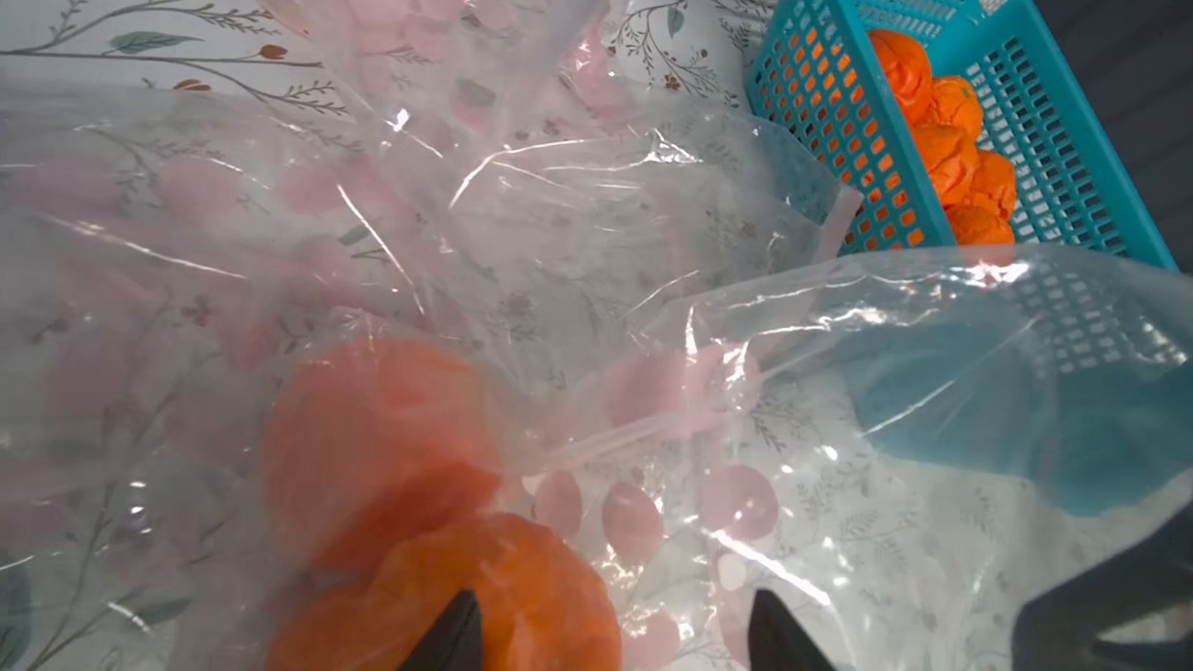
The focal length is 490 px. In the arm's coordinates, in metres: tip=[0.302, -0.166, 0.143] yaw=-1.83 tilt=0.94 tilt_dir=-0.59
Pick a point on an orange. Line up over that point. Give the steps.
Orange: at (904, 59)
Going straight down, the gripper lands at: (487, 585)
Gap right in the image ≈ 0.253 m
Gap up in the image ≈ 0.319 m
Image right, in the arm's axes = (cos(yaw), sin(yaw)) = (cos(-1.83), sin(-1.83)) = (-0.256, -0.967)
Image up, in the arm's axes = (-sin(yaw), cos(yaw)) = (0.967, -0.256)
Move = gap right × image right + gap up × image up = 0.253 × (-0.256, -0.967) + 0.319 × (0.967, -0.256) = (0.244, -0.326) m
Target = tip + move = (0.302, -0.166) + (0.244, -0.326) = (0.546, -0.492) m
Length of the move = √(0.244² + (-0.326)²) = 0.407 m
Already lined up (within 0.02 m)? 0.407 ≥ 0.02, so no
